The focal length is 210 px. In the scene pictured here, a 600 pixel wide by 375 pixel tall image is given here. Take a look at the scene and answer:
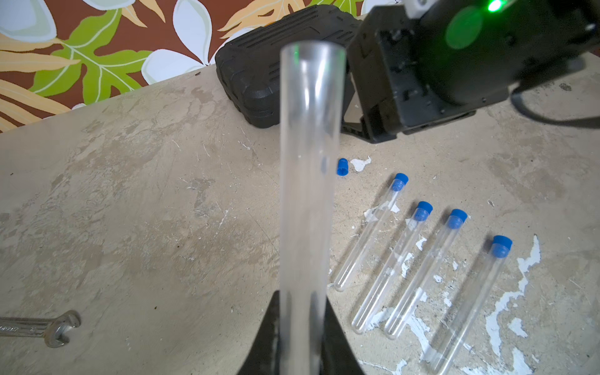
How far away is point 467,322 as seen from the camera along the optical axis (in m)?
0.211

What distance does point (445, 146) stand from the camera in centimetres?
31.3

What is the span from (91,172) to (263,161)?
0.816ft

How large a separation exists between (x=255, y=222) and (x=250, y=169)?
0.246ft

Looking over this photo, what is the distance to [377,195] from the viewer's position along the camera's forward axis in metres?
0.279

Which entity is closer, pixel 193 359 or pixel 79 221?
pixel 193 359

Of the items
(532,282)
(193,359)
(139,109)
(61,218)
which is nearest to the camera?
(193,359)

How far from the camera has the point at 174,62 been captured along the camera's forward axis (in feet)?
1.314

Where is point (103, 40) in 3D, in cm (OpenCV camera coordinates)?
(-31.0, -21.5, 33.4)

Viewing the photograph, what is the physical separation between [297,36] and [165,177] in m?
0.282

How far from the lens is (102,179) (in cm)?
29.7

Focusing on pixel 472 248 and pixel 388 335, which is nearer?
pixel 388 335

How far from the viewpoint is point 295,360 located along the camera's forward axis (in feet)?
0.204

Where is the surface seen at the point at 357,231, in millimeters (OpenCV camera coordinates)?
(72, 53, 257)

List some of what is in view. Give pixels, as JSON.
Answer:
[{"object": "uncapped test tube", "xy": [310, 155]}]

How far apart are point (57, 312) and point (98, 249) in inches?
2.49

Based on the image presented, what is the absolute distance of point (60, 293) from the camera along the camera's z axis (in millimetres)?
229

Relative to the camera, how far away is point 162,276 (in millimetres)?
236
